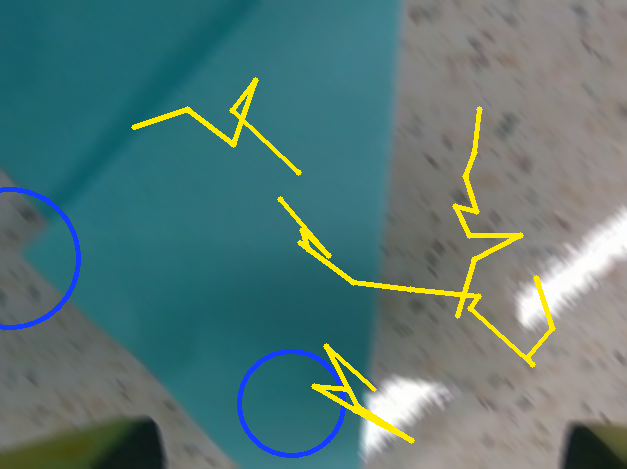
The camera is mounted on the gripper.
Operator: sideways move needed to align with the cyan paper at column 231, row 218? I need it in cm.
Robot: 2.8 cm to the left
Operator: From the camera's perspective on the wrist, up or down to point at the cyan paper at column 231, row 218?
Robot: up
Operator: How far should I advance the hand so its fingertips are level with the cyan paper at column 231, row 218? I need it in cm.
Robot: 4.8 cm
